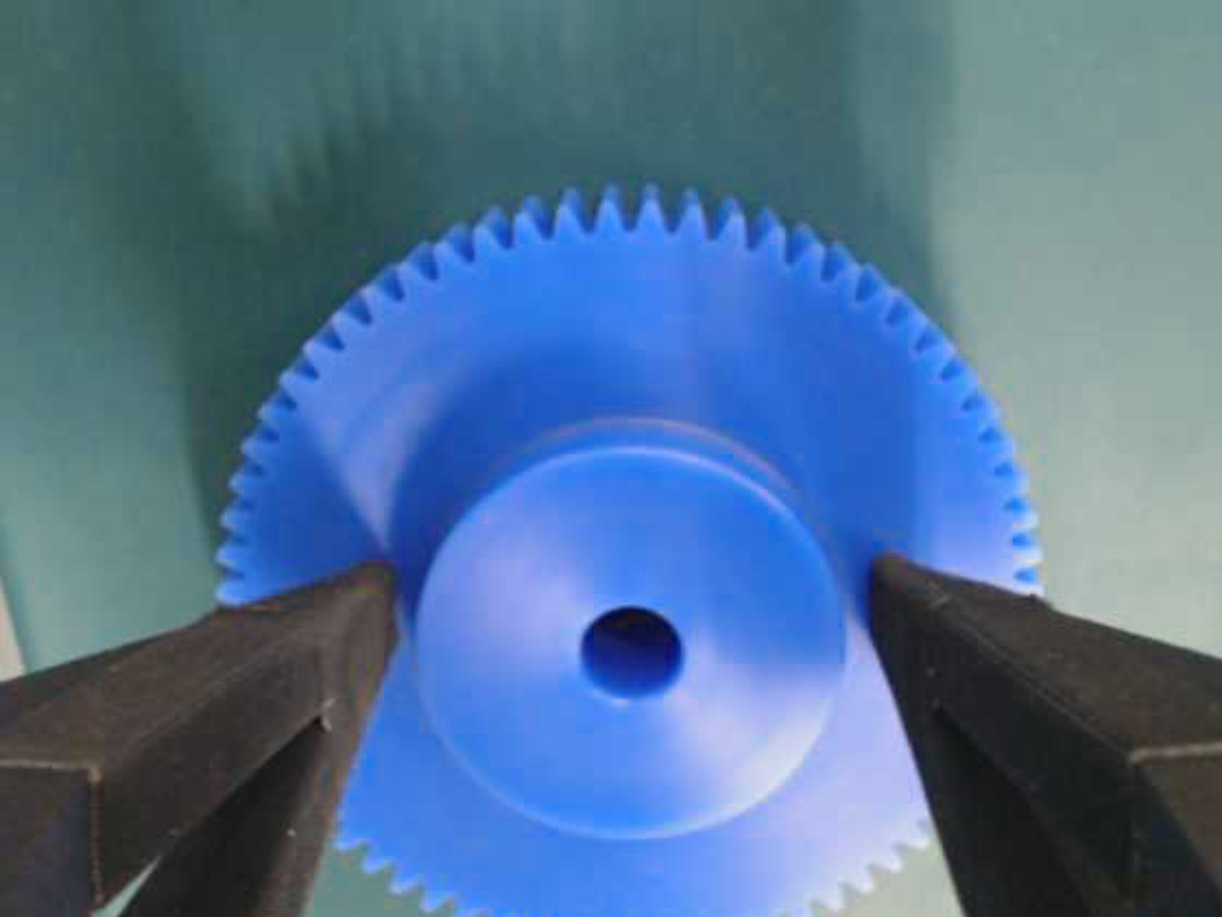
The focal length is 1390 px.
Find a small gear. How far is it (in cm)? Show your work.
Position in the image: (633, 590)
Endpoints: (472, 228), (809, 915)
Span in pixels = √((809 - 472)² + (915 - 228)²) = 765 px
Actual span ≈ 9.6 cm
Depth = focal length · actual span / span in pixels = 1390 · 9.6 / 765 = 17.4 cm
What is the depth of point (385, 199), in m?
0.173
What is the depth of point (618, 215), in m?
0.158
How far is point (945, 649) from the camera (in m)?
0.130
